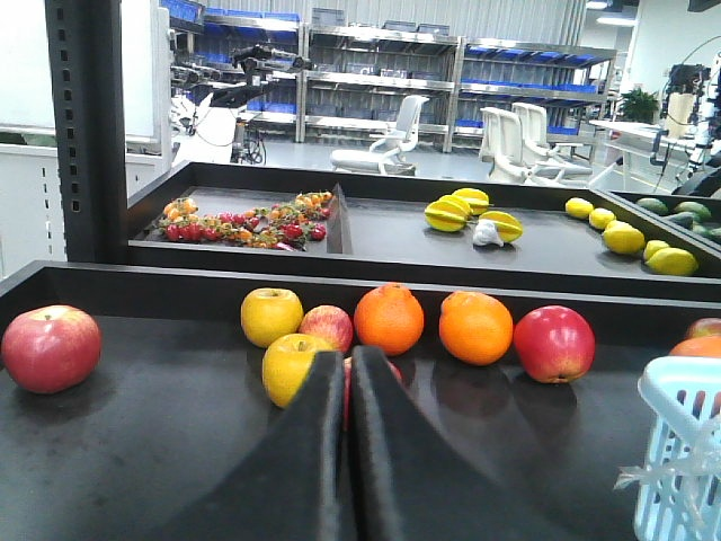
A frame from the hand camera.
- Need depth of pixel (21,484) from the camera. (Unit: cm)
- Estimated at 46.7 centimeters.
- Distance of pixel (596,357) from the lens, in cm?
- About 77.5 centimeters from the camera.
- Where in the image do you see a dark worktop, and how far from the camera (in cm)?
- (135,438), 53.4 centimeters
